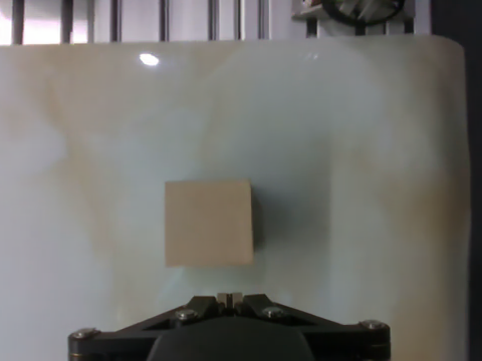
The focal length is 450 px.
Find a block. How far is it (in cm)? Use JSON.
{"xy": [209, 212], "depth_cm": 30.5}
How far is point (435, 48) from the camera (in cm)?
38.0
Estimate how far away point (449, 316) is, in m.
0.37
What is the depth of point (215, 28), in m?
0.38
